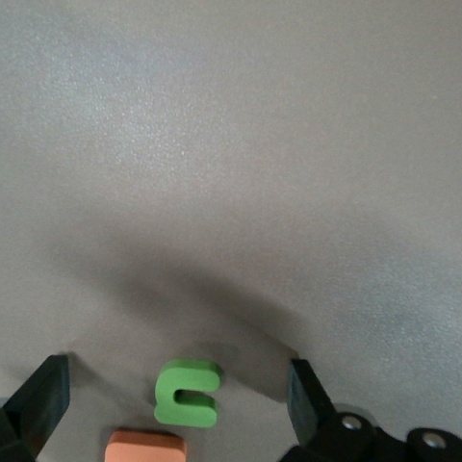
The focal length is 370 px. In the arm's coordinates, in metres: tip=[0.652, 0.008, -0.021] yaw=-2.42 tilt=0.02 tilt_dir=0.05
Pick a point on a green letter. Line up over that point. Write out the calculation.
Green letter: pixel (187, 393)
Spot straight below the gripper: (178, 376)
Offset right in the image: about 0.004 m
Offset up in the image: about 0.000 m
Image right, in the arm's axes = (cos(yaw), sin(yaw)) = (cos(-2.42), sin(-2.42)) = (-0.751, -0.661)
Image up, in the arm's axes = (-sin(yaw), cos(yaw)) = (0.661, -0.751)
Move = offset right * image right + offset up * image up = 0.004 * (-0.751, -0.661) + 0.000 * (0.661, -0.751) = (-0.003, -0.003) m
Target = tip + move = (0.652, 0.008) + (-0.003, -0.003) = (0.649, 0.005) m
Length of the move = sqrt((-0.003)^2 + (-0.003)^2) = 0.004 m
Lined up to begin with (within 0.02 m)? 0.004 < 0.02, so yes
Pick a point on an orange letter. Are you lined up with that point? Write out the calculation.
Orange letter: pixel (146, 447)
Spot straight below the gripper: (178, 376)
Offset right in the image: about -0.012 m
Offset up in the image: about -0.018 m
Image right, in the arm's axes = (cos(yaw), sin(yaw)) = (cos(-2.42), sin(-2.42)) = (-0.751, -0.661)
Image up, in the arm's axes = (-sin(yaw), cos(yaw)) = (0.661, -0.751)
Move = offset right * image right + offset up * image up = -0.012 * (-0.751, -0.661) + (-0.018) * (0.661, -0.751) = (-0.003, 0.021) m
Target = tip + move = (0.652, 0.008) + (-0.003, 0.021) = (0.649, 0.029) m
Length of the move = sqrt((-0.003)^2 + 0.021^2) = 0.021 m
Lined up (within 0.02 m)? 0.021 >= 0.02, so no
